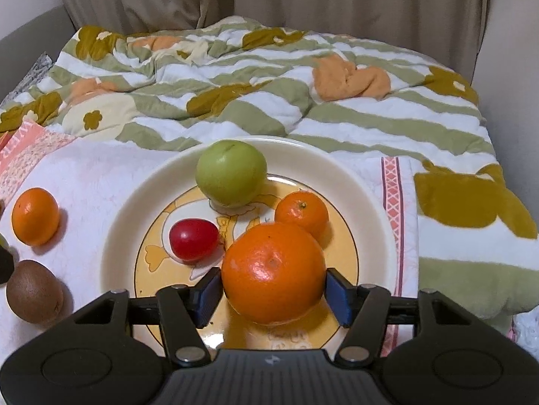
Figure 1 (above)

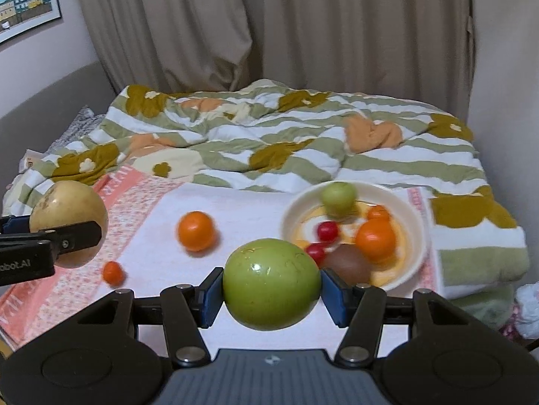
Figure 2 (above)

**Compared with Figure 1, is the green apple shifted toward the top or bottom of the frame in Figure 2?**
Bottom.

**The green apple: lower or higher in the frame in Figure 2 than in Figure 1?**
Lower.

